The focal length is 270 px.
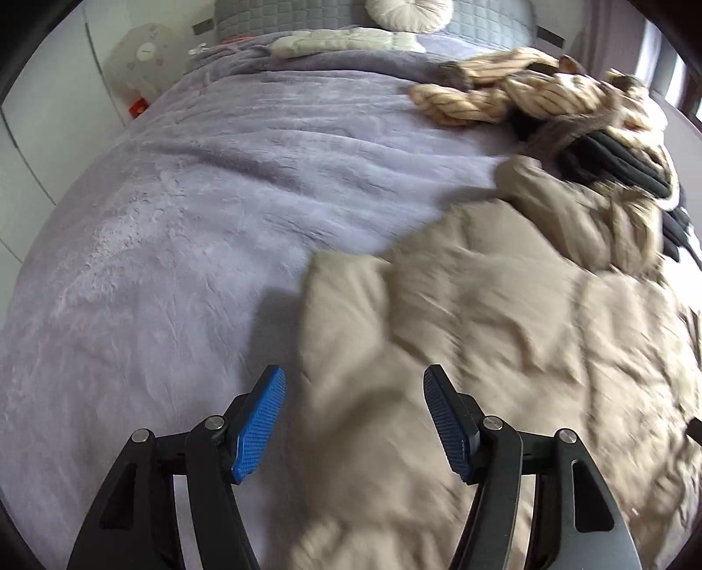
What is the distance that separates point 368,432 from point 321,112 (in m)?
0.489

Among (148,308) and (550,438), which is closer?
(550,438)

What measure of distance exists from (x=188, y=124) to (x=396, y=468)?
2.326 feet

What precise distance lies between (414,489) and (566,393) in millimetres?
100

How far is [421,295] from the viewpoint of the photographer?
139mm

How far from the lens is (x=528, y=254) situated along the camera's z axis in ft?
0.514

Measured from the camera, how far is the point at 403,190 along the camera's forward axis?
27.7 cm

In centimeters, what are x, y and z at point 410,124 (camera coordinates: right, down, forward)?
(9.4, -28.5, 36.2)

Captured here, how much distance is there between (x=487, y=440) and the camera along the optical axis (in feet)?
0.216

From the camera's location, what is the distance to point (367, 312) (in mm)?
137

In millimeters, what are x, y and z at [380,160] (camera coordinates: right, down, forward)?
(36, -178, 308)

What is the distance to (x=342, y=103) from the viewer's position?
1.364 ft

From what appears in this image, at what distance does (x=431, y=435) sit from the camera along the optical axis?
0.106m

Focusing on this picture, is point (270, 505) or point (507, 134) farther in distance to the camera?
point (507, 134)

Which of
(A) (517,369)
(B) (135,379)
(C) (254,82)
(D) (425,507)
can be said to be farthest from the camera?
(C) (254,82)

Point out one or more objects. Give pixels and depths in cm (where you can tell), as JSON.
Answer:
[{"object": "lilac plush blanket", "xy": [198, 197], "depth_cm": 28.8}, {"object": "white fan", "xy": [140, 61]}, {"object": "jacket", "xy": [482, 330], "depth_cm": 12.8}]

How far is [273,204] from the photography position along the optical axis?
0.890 ft
